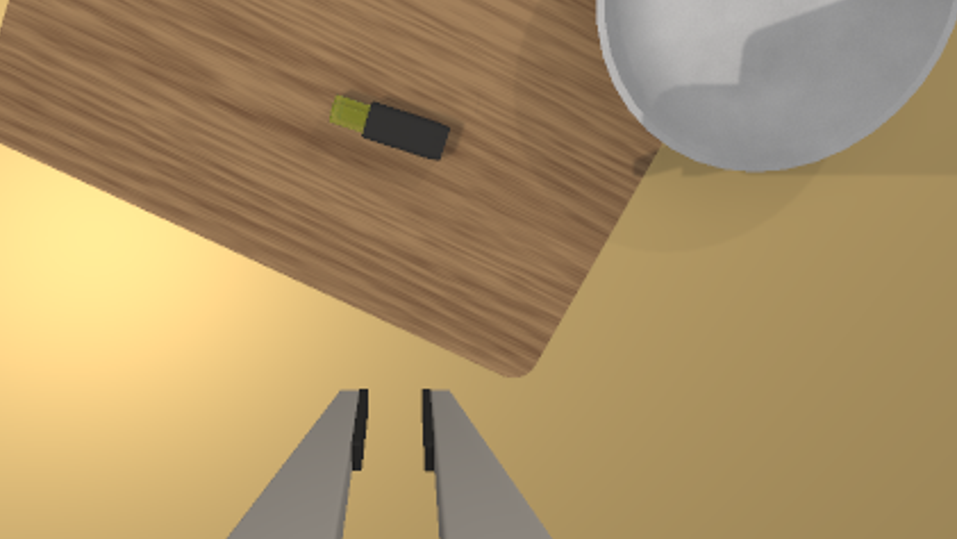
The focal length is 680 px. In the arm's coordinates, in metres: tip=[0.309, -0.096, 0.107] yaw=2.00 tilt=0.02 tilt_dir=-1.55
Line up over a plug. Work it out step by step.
Plug: at (392, 126)
Spot straight below the gripper: (408, 245)
Error right in the picture ≈ -0.006 m
Error up in the picture ≈ 0.053 m
Picture right, in the arm's axes = (cos(yaw), sin(yaw)) = (cos(2.00), sin(2.00)) = (-0.416, 0.909)
Picture up, in the arm's axes = (-sin(yaw), cos(yaw)) = (-0.909, -0.416)
Move = error right × picture right + error up × picture up = -0.006 × (-0.416, 0.909) + 0.053 × (-0.909, -0.416) = (-0.046, -0.028) m
Target = tip + move = (0.309, -0.096) + (-0.046, -0.028) = (0.263, -0.124) m
Length of the move = √((-0.046)² + (-0.028)²) = 0.054 m
Already lined up (within 0.02 m)? 0.054 ≥ 0.02, so no
